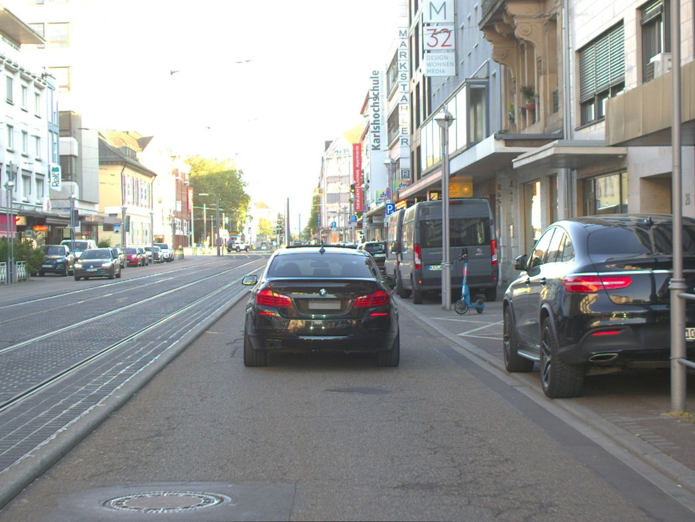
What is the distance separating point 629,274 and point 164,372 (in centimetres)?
611

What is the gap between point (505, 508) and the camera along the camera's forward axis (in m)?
8.81

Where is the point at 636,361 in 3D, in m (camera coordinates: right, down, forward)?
(2.56, 0.88, 13.23)

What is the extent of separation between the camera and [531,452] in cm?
1107

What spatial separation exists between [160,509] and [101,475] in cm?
138

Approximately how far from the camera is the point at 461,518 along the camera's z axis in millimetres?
8433

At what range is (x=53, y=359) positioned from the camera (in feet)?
62.3

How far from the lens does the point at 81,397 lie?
47.1ft

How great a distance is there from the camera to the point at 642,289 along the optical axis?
520 inches

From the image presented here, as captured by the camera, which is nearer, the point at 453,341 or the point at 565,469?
the point at 565,469

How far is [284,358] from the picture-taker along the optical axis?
17512mm

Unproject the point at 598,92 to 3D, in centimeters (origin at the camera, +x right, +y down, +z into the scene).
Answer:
(589, -392, 3499)

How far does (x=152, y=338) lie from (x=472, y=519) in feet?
49.4

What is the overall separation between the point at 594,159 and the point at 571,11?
24.4 feet

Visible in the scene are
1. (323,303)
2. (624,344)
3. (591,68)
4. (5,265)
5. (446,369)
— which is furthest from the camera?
(5,265)

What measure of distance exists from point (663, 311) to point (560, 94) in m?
27.1

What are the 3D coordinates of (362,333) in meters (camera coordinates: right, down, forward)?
(0.17, 0.82, 16.84)

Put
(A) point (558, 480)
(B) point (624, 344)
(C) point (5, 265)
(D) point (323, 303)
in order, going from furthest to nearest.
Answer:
1. (C) point (5, 265)
2. (D) point (323, 303)
3. (B) point (624, 344)
4. (A) point (558, 480)

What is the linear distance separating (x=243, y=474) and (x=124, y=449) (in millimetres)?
1528

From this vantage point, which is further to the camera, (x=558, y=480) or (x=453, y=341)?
(x=453, y=341)

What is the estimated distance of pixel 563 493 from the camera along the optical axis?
9225 millimetres

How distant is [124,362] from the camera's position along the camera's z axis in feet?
60.1

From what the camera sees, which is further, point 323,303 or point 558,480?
point 323,303
